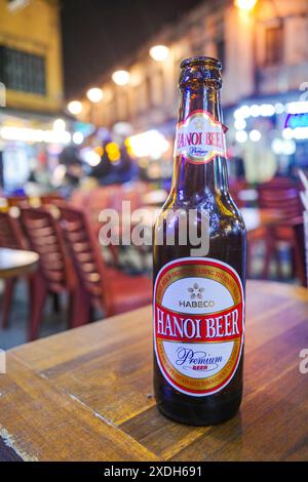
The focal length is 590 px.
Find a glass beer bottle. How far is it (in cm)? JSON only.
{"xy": [205, 275], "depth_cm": 34.9}
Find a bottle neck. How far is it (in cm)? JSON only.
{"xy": [198, 172], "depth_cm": 38.1}
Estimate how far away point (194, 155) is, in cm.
37.0
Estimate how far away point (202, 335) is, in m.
0.349
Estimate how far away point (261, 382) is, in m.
0.400
